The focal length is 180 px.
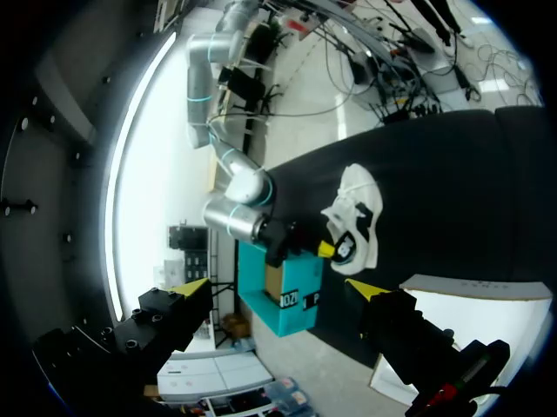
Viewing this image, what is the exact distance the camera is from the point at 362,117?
50.73 inches

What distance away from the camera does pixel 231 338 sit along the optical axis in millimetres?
2804

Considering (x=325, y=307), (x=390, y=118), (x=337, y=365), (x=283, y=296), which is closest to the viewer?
(x=283, y=296)

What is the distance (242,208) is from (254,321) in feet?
9.647

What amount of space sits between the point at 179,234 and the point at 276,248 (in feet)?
8.293

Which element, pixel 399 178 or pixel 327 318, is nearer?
pixel 399 178

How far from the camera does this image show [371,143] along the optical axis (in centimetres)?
45.2

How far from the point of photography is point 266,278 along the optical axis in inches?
35.68

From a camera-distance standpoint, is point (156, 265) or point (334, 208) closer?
point (334, 208)

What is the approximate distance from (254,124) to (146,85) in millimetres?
2463

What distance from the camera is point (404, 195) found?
1.201 feet

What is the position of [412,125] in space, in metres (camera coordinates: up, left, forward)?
(0.222, -0.337, 0.334)

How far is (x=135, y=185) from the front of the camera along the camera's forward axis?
2.363 metres

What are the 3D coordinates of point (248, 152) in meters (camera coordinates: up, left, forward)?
(1.221, 0.605, 3.516)

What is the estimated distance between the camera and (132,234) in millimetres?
2354

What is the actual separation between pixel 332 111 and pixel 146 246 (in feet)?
10.884

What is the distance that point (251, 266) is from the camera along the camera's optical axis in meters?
0.885

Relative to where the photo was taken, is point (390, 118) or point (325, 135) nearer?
point (390, 118)

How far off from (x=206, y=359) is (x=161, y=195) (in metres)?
2.978

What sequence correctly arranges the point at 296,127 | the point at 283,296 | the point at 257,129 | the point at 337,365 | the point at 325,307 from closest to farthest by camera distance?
the point at 283,296, the point at 325,307, the point at 337,365, the point at 296,127, the point at 257,129

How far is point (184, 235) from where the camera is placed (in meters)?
2.499

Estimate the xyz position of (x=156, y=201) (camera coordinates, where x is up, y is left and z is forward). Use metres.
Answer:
(0.188, 2.041, 2.574)

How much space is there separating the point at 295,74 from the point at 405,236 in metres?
2.873
